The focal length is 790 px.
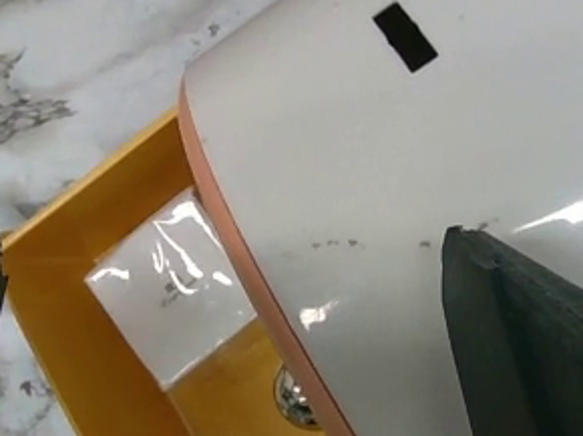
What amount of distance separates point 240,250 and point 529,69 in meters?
0.07

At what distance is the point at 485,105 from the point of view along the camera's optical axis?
0.554 feet

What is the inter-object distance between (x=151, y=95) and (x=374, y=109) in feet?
1.02

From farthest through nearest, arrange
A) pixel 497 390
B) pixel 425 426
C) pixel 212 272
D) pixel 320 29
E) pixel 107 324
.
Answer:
pixel 107 324, pixel 212 272, pixel 320 29, pixel 425 426, pixel 497 390

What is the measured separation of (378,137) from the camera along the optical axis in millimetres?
176

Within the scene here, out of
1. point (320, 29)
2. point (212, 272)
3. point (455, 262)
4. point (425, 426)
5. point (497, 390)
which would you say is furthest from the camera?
point (212, 272)

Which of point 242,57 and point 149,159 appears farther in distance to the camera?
point 149,159

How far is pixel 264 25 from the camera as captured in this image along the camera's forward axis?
21.2cm

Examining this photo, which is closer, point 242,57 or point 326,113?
point 326,113

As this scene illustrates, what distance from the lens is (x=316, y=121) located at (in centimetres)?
18.4

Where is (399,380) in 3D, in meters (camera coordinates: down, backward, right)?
(0.033, -0.167, 0.022)

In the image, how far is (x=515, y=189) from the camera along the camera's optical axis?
0.16 meters

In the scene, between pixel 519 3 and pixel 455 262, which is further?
pixel 519 3

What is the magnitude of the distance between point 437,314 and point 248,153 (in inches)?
2.29

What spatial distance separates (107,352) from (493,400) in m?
0.21

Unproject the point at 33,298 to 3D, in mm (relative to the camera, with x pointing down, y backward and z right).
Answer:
(30, -293, -97)

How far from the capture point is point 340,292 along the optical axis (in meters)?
0.17

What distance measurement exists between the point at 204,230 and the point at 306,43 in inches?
4.48

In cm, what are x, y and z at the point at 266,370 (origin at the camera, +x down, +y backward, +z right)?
(6.3, -33.6, -1.1)

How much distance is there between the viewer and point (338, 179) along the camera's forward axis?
17.7 cm

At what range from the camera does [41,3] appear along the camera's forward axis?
49.2cm

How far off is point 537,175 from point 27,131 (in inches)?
15.65

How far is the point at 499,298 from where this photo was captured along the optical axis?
120 millimetres
